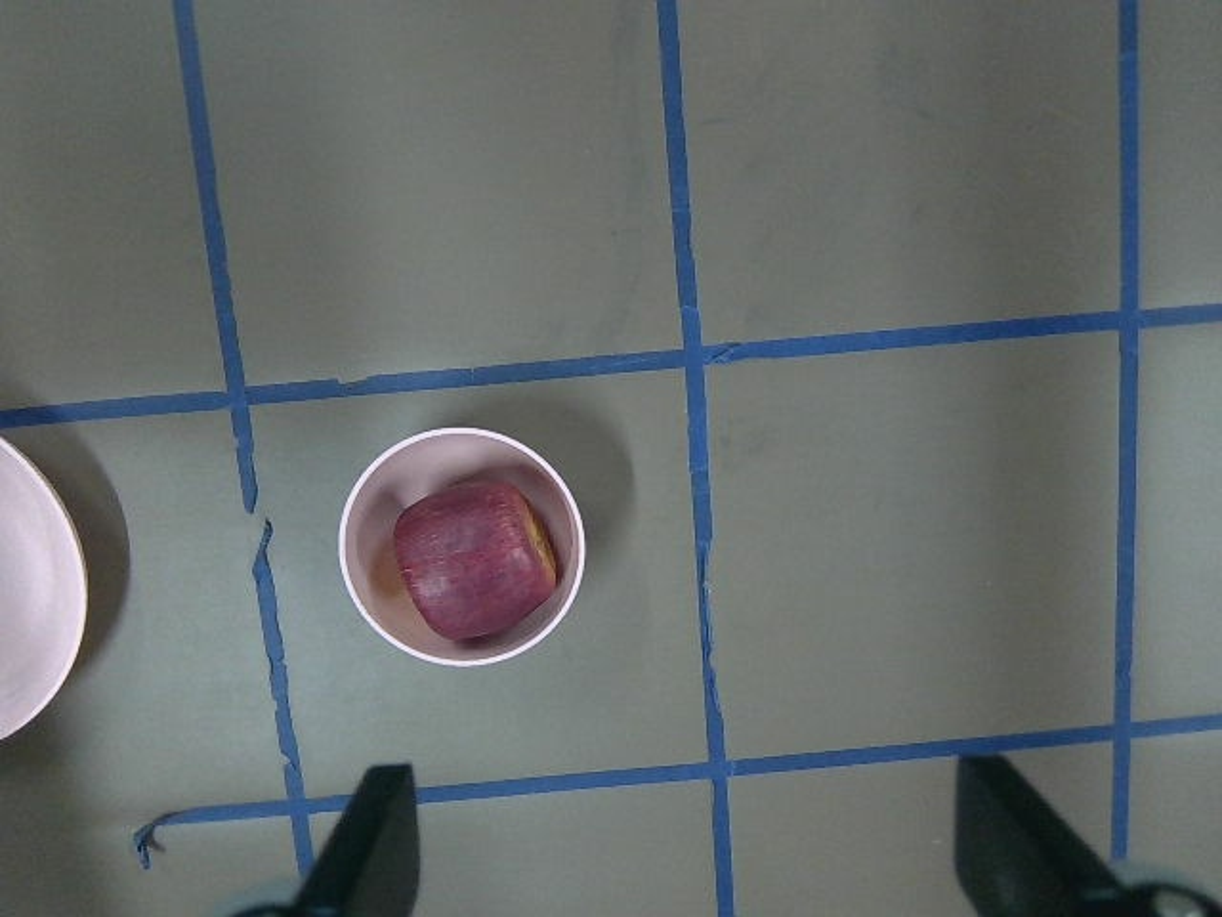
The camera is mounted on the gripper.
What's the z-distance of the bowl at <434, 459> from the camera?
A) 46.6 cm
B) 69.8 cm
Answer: A) 46.6 cm
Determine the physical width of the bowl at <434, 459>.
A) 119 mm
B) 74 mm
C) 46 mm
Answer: A) 119 mm
